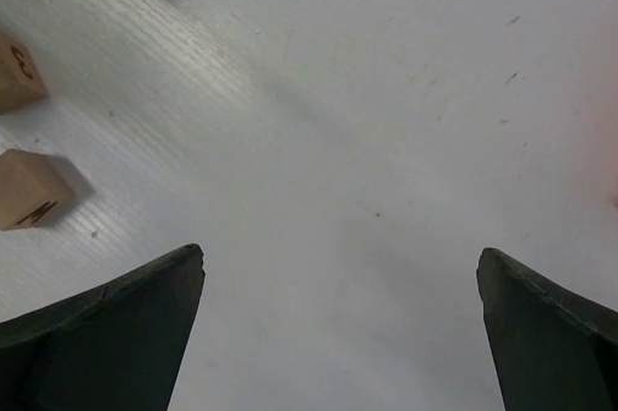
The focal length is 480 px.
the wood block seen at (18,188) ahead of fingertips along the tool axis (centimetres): 7
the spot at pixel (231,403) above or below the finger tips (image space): below
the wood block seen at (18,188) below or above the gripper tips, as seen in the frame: above
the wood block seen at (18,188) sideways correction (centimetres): 16 left
